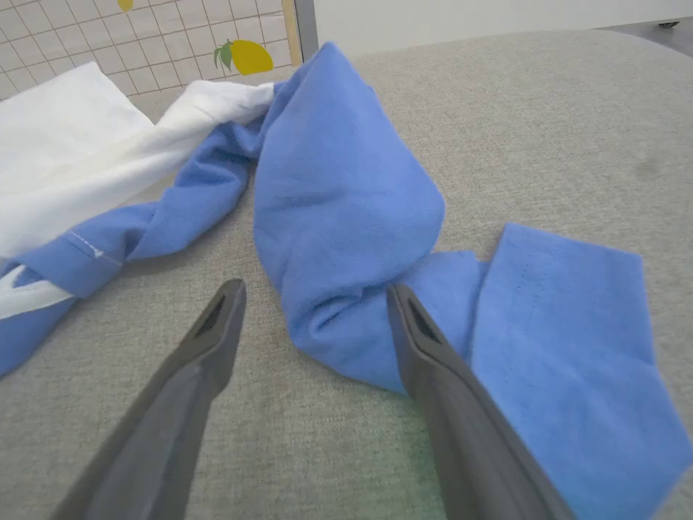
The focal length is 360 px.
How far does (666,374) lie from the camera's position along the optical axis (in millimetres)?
121

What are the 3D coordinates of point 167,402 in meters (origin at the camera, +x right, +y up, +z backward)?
(-0.032, -0.026, -0.060)

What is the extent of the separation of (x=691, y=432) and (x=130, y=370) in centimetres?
18.1

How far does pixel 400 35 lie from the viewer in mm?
908

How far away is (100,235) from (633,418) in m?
0.185

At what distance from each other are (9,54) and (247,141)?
33.42 inches

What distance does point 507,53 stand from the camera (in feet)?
0.940

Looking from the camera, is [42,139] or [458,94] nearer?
[42,139]

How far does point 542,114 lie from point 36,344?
284 mm

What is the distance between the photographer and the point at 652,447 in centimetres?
10.3

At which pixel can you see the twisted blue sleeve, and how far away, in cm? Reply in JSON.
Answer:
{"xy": [346, 217], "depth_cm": 10.3}

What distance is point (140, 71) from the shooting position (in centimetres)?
68.3

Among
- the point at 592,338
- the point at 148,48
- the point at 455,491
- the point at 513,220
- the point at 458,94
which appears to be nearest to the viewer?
the point at 455,491

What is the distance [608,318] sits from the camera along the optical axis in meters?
0.132

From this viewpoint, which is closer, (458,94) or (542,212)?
(542,212)

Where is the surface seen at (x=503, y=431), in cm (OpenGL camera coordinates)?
(2.7, -3.0, -6.4)

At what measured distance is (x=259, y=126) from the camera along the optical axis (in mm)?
157

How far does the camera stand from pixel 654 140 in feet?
0.655
